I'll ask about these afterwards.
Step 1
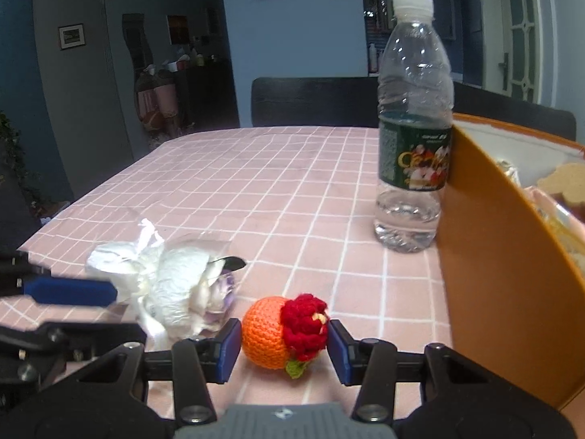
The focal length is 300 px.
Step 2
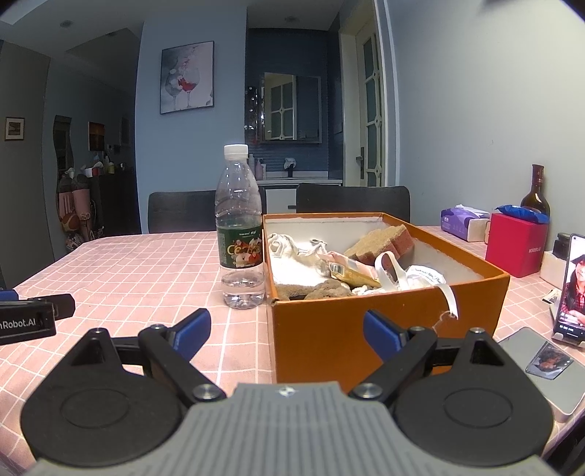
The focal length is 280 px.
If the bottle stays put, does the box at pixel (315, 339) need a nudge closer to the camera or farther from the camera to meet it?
farther
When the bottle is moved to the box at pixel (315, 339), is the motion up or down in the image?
down
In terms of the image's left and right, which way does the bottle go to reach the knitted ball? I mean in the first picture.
left
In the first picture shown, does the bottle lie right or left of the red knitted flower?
right
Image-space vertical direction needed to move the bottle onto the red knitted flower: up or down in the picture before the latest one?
down
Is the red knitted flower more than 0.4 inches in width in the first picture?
Yes.
